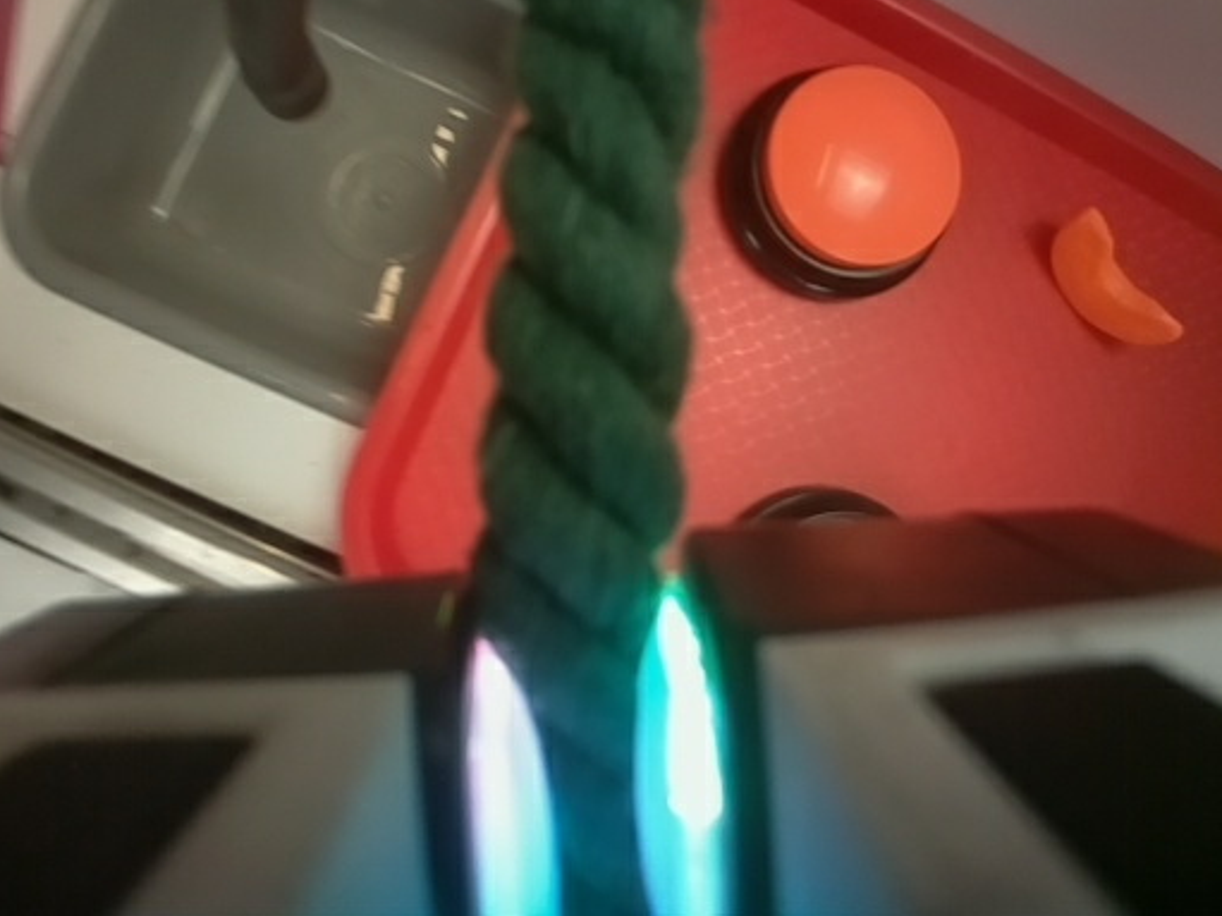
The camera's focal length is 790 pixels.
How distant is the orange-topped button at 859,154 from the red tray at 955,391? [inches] 4.0 inches
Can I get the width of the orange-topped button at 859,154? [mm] 66 millimeters
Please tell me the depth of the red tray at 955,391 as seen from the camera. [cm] 29.2 centimeters
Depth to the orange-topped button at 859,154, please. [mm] 251 millimeters
